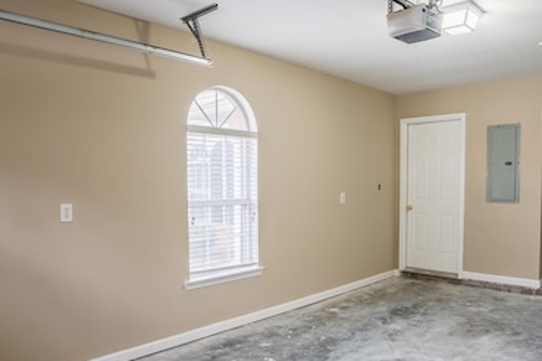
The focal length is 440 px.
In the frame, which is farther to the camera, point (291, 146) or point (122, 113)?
point (291, 146)

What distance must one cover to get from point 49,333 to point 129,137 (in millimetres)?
1476

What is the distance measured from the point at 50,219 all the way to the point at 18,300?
1.78 ft

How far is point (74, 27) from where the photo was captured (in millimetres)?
3123

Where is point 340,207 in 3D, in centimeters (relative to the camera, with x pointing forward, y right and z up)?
(522, 83, -33)

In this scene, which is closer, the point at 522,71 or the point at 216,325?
the point at 216,325

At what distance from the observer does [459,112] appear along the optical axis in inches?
221

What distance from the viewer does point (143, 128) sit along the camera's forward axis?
350 cm

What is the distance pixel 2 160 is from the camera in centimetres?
285

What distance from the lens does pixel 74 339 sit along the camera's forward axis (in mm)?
3085

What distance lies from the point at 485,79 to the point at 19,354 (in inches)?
212

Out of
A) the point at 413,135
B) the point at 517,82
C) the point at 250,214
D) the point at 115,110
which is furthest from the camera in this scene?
the point at 413,135

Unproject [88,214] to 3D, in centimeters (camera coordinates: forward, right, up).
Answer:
(320, -128, -25)

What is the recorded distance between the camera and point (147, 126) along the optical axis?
3520mm

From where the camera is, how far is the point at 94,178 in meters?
3.24

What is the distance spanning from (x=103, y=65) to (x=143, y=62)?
12.5 inches

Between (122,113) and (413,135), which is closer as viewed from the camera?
(122,113)

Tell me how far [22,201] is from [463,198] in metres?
4.87

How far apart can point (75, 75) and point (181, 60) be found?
0.86 meters

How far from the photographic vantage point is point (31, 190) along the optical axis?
2956 millimetres

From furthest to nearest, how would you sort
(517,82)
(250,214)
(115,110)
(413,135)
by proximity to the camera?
(413,135) > (517,82) > (250,214) > (115,110)

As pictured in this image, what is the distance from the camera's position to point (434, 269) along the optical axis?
585cm

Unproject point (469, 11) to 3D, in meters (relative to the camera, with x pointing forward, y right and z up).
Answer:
(3.02, 1.36, 1.15)
